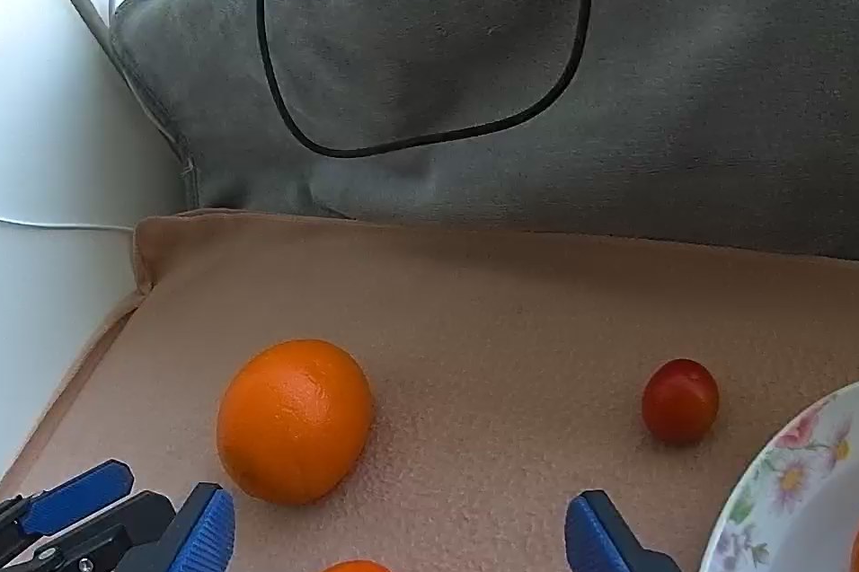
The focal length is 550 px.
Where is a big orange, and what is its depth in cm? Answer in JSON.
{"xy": [294, 418], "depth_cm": 21.8}
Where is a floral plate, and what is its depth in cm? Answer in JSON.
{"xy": [778, 552], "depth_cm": 13.9}
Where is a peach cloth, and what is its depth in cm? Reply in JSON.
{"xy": [509, 354], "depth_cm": 25.0}
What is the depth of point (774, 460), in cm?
14.6
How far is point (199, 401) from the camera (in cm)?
31.2
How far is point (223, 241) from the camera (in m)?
0.383
